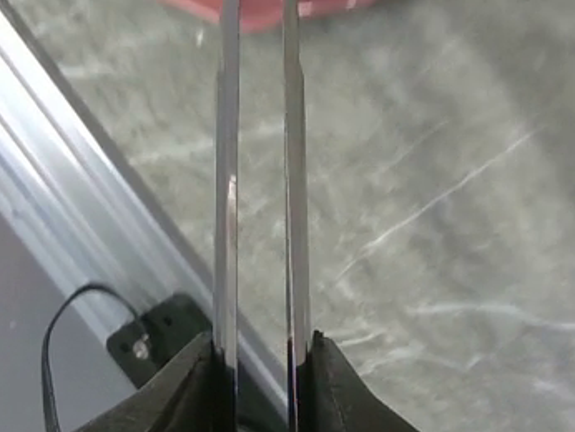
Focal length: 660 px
At what distance from the camera does the surface at (324, 19) appear in cm?
25.4
What distance separates the surface at (394, 39) from the camera in cm?
24.6
At what distance from the camera does the surface at (402, 414) appear in cm?
30.6
Please verify whether the lens is less than 70 cm from the surface at (183, 7).
yes
Find the real distance, not the image one, between the surface at (324, 19) and the surface at (336, 304). (Unit: cm)
12.4
Compute the depth of the surface at (82, 178) in camera coordinates. (Unit: cm)
33.6
Depth comparison between the surface at (529, 193) and the surface at (336, 304): which is farther?
surface at (336, 304)
